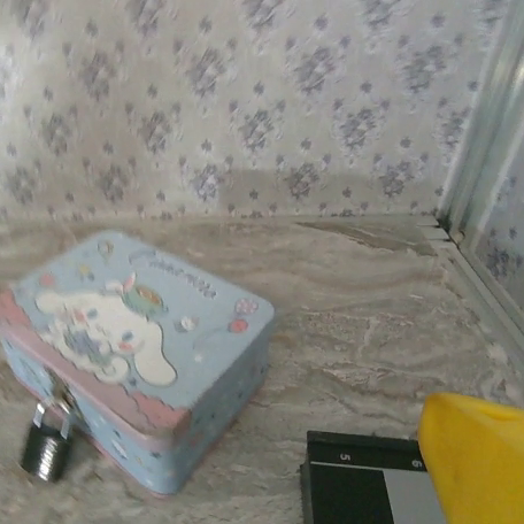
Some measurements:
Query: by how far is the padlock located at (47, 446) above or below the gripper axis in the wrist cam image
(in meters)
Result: 0.164 down
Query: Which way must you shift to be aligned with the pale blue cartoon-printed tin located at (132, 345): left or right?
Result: left
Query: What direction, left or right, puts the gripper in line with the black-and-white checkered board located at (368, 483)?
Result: right
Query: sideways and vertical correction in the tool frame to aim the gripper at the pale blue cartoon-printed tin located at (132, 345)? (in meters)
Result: 0.042 left, then 0.107 down
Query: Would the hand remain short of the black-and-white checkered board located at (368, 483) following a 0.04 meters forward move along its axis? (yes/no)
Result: Yes
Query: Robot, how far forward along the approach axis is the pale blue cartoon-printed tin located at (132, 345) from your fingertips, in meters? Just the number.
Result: 0.164
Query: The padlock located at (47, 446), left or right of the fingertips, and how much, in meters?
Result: 0.096 left
